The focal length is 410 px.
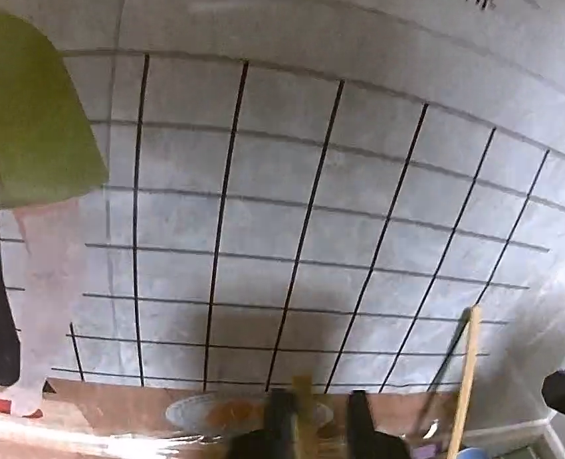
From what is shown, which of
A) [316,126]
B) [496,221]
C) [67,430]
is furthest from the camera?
[67,430]

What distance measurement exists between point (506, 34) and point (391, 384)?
0.23 meters

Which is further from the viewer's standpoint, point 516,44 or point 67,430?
point 67,430

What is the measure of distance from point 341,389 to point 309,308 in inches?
3.05

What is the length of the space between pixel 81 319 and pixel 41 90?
12.5 centimetres

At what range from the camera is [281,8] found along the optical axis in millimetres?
149

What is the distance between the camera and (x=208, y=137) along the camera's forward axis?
0.17 meters

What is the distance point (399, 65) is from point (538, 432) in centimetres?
38.2

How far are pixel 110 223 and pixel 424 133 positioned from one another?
0.15 m

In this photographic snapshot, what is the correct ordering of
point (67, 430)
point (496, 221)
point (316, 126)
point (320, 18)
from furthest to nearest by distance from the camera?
1. point (67, 430)
2. point (496, 221)
3. point (316, 126)
4. point (320, 18)

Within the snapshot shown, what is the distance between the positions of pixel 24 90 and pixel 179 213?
9.6 centimetres

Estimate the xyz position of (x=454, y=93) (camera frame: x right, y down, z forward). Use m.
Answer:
(0.078, -0.066, 0.172)

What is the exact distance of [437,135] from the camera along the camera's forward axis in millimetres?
182

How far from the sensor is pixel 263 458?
3.15 inches

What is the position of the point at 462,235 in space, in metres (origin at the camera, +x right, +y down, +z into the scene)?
(0.098, 0.001, 0.210)

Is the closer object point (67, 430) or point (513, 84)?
point (513, 84)

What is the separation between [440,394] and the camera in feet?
0.91

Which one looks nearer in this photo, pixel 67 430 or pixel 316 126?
pixel 316 126

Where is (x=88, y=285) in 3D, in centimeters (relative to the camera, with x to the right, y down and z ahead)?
(-10.3, 2.6, 19.7)

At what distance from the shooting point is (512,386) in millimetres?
289

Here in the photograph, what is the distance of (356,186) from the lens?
190mm

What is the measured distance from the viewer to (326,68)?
0.534 ft

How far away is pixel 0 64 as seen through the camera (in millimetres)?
139
